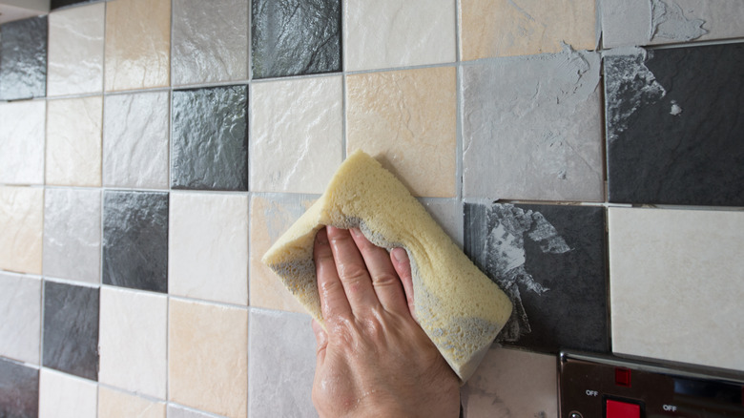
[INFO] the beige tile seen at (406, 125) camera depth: 37.5 centimeters
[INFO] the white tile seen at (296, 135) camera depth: 41.2 centimeters
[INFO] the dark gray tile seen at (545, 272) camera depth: 34.2 centimeters
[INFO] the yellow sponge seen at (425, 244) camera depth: 34.5 centimeters
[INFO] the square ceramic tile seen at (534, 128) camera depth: 34.2 centimeters
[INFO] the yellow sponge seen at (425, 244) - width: 10.9 centimeters
